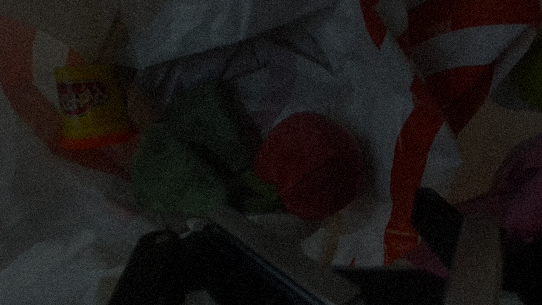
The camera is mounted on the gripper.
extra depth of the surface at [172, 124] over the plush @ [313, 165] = 4.1 cm
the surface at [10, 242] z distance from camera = 20.3 cm
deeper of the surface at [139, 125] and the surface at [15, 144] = the surface at [139, 125]
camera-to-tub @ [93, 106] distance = 21.6 cm
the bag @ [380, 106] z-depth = 21.1 cm
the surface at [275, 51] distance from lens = 22.6 cm
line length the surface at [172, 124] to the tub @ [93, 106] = 5.5 cm
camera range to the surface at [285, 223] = 22.7 cm
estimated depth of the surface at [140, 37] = 21.3 cm
